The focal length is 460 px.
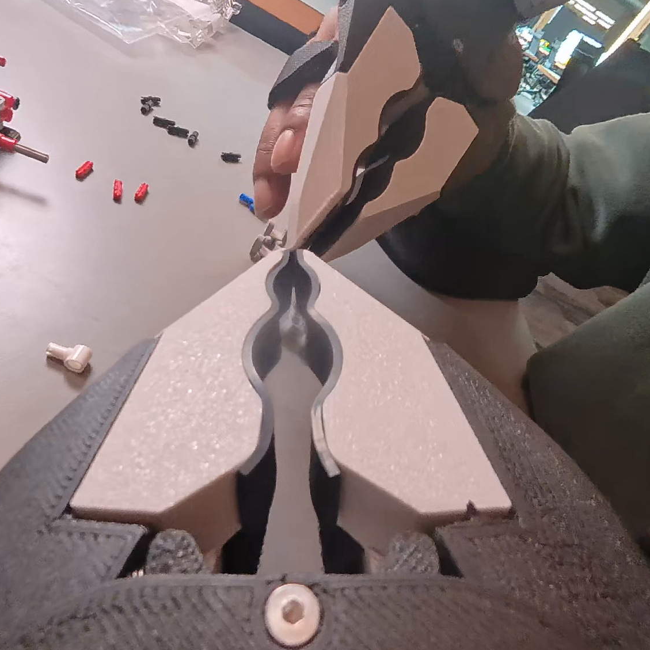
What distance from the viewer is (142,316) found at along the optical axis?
0.211 metres

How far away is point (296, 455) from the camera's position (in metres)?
0.205

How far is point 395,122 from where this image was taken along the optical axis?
0.631 ft

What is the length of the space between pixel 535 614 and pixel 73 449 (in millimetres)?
67

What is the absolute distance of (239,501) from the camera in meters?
0.071

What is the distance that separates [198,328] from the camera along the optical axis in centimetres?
9.8

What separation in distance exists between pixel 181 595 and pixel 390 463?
0.112 feet

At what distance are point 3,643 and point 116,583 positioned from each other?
1.2 cm

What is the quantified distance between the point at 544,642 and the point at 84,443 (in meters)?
0.066

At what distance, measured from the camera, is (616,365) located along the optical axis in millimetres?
274

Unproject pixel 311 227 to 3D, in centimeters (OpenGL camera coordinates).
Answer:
(-0.5, 3.3, -15.1)

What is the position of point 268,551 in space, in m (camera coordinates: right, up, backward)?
(-0.022, -0.081, -0.172)

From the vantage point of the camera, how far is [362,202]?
0.157m

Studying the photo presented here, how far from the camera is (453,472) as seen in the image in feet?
0.239

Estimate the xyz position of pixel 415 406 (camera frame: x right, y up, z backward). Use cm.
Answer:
(1.5, -1.4, -8.3)

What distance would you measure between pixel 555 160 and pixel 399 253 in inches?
5.01

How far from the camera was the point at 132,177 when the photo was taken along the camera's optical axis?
0.276m
